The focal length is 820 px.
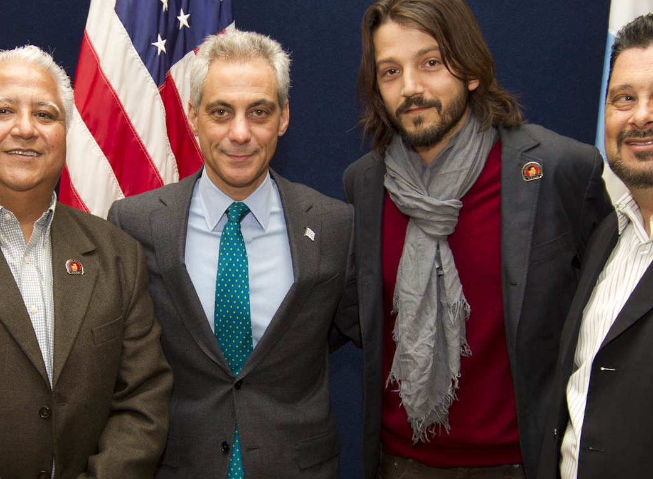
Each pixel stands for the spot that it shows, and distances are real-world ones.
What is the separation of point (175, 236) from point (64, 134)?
0.38m

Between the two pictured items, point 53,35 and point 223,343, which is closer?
point 223,343

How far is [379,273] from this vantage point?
228 cm

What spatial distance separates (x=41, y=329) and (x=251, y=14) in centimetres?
166

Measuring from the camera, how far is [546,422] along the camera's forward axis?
2071mm

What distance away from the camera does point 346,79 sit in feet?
10.3

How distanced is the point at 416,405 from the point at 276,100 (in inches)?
35.1

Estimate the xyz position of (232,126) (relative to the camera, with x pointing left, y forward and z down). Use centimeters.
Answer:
(25, 216, -29)

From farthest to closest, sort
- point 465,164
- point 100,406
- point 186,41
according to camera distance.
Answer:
1. point 186,41
2. point 465,164
3. point 100,406

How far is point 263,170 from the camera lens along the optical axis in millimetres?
2216

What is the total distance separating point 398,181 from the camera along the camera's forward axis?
7.50ft

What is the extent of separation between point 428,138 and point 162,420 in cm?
103

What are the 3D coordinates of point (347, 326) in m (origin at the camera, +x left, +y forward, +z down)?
(-0.06, 2.38, 0.25)

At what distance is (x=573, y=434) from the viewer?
1.80m

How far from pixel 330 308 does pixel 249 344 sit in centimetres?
24

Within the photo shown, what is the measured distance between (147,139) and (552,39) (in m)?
1.54

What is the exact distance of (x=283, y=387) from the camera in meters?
2.10

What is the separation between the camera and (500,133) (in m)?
2.34

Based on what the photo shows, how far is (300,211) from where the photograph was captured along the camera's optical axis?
2231 mm

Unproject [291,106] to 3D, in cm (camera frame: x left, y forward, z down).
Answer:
(14, 312, -50)

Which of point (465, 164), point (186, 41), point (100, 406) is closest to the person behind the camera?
point (100, 406)

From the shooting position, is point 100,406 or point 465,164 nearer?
point 100,406

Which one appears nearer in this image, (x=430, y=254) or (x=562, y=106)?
(x=430, y=254)
